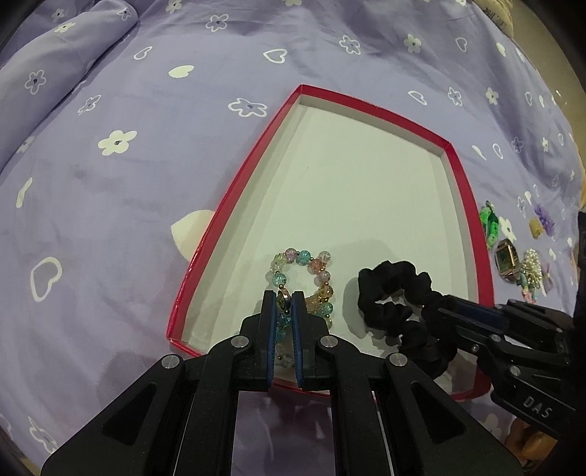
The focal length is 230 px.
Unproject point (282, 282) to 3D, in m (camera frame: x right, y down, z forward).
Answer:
(0.000, 0.025, 0.132)

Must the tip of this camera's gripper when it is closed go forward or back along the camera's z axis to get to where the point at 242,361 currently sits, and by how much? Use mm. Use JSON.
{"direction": "back", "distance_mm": 58}

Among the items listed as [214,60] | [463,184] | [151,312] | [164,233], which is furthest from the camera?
[214,60]

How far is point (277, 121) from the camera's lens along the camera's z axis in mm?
185

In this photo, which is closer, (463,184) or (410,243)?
(410,243)

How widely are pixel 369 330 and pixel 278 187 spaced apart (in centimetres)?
12.2

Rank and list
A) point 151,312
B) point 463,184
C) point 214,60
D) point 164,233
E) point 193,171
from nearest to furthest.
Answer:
point 151,312
point 164,233
point 193,171
point 463,184
point 214,60

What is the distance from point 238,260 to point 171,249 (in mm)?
45

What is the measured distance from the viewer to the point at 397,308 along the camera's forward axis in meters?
0.117

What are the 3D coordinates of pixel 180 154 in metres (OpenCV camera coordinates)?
(-0.088, -0.074, 0.169)

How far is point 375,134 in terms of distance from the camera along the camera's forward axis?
23.3 cm

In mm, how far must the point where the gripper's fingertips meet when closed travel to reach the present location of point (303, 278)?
20

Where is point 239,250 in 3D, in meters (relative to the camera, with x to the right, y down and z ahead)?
(-0.028, 0.006, 0.144)

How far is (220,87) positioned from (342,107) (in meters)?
0.150

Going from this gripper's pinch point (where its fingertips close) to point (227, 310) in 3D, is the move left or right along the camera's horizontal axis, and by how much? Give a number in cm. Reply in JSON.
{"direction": "left", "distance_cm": 3.2}

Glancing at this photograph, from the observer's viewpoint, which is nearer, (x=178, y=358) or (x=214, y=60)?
(x=178, y=358)

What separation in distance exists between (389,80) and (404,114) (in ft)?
0.279

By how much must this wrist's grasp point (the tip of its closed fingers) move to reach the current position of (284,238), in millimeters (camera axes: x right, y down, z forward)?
(1, -37, 22)

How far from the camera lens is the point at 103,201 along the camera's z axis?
0.449 feet

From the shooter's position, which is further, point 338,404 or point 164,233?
point 164,233

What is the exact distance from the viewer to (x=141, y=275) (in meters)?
0.121

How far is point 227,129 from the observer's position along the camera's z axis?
0.190 metres

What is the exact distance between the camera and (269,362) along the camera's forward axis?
0.238 ft

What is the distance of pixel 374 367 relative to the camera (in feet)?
0.216

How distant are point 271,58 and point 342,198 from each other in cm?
25.9

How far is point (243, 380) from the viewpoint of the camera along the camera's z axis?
0.066 meters
